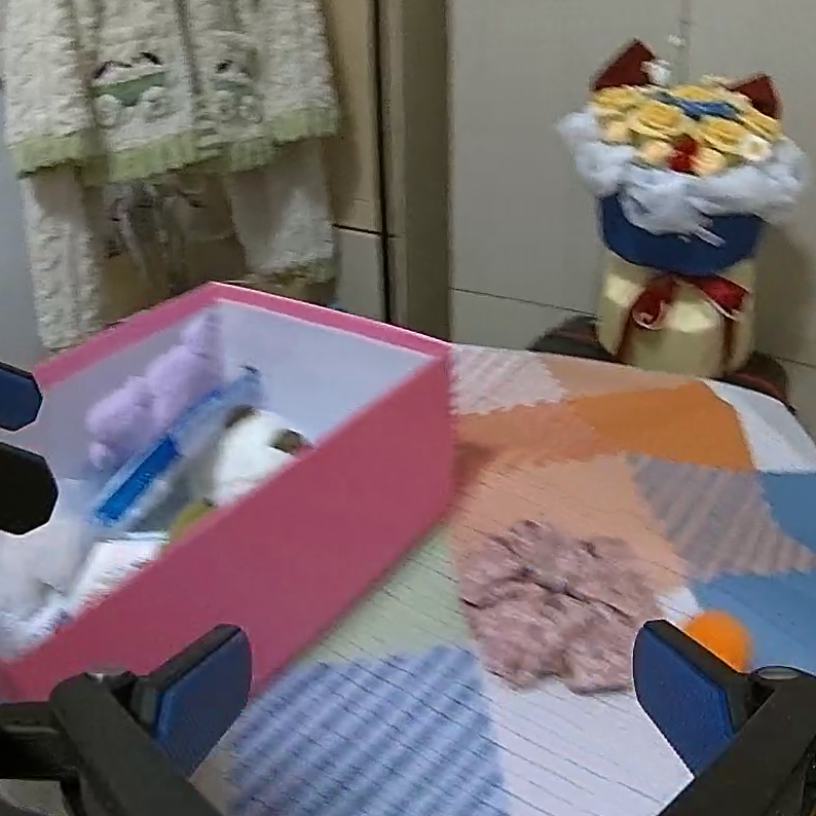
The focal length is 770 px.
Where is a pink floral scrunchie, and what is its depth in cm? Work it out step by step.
Location: (554, 602)
Endpoints: (459, 595), (651, 617)
Apparent size = sqrt((651 - 459)^2 + (617 - 595)^2) = 193 px
Actual size: about 9.9 cm
Depth = focal length * actual size / apparent size = 770 * 9.9 / 193 = 39.5 cm
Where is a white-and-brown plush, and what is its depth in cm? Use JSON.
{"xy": [251, 453], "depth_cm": 41.6}
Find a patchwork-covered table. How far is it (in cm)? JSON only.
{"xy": [533, 767], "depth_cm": 32.5}
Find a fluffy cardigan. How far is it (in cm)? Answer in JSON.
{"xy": [169, 16], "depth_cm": 94.5}
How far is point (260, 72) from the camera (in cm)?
112.0
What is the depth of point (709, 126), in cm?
70.8
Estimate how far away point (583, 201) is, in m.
1.046
